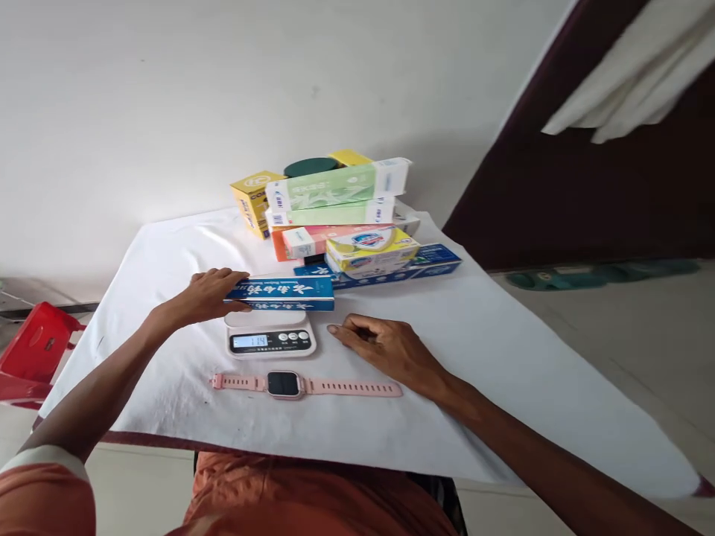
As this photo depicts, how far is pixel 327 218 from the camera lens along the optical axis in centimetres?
41.9

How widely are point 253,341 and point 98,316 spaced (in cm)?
36.8

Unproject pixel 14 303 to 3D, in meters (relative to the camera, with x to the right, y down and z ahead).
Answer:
(-1.690, 0.277, 0.598)

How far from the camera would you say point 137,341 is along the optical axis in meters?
0.199

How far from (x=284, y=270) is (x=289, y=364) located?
0.760 ft

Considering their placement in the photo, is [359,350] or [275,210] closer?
[359,350]

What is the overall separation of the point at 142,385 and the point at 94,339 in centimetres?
18.2

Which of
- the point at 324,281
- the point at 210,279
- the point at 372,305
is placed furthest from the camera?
the point at 372,305

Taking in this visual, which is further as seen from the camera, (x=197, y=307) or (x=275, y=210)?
(x=275, y=210)

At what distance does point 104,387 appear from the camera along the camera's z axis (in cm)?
16.7

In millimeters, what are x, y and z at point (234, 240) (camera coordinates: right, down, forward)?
(-267, -89, 540)

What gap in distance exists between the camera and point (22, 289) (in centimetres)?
59.2

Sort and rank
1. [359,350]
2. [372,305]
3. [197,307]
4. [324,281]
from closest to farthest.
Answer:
[197,307] < [359,350] < [324,281] < [372,305]

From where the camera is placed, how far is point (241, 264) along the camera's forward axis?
1.585 feet

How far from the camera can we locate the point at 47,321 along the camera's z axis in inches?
18.24

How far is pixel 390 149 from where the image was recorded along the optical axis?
74.3 centimetres

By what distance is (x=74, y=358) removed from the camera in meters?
0.269

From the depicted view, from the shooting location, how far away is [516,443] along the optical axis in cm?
30.7

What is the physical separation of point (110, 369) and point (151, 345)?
54mm

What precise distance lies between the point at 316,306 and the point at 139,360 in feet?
0.838

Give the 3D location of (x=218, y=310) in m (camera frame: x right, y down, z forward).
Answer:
(-0.167, 0.080, 0.288)

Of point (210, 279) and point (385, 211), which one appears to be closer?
point (210, 279)

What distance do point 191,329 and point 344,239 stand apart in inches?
12.71
